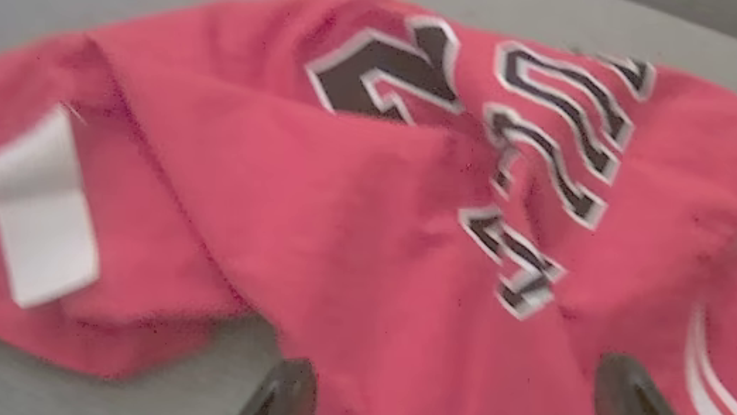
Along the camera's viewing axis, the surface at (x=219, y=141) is 25 cm out.
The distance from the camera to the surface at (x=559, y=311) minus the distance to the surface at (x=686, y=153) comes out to -4 cm.
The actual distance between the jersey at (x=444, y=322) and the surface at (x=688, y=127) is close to 12 cm.
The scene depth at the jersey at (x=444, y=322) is 23 cm.
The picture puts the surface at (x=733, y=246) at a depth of 25 cm.
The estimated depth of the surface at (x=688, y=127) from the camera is 26 cm.
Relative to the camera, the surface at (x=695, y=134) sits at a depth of 26 cm.
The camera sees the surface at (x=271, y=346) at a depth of 25 cm.
